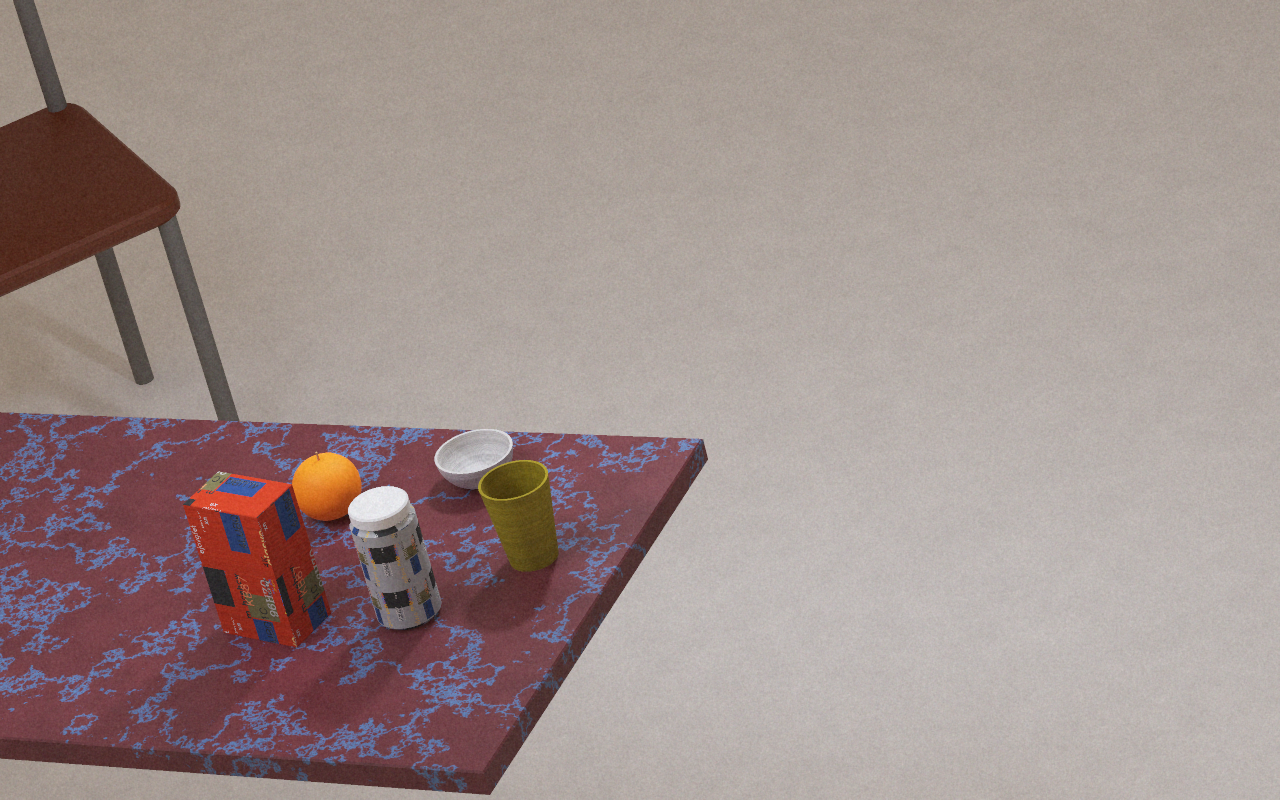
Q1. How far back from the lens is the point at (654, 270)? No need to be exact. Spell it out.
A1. Seven hundred three centimetres.

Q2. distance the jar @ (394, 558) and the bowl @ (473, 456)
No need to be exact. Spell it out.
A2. Thirty-two centimetres.

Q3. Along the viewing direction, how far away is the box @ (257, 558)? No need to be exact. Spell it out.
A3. Five hundred centimetres.

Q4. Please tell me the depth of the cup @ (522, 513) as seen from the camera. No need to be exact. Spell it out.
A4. Five hundred three centimetres.

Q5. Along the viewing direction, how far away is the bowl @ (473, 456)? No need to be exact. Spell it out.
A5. Five hundred twenty-seven centimetres.

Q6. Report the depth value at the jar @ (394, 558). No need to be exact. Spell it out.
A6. Four hundred ninety-eight centimetres.

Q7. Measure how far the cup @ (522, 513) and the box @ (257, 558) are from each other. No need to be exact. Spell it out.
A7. Twenty-eight centimetres.

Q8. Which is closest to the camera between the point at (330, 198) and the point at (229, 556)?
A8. The point at (229, 556).

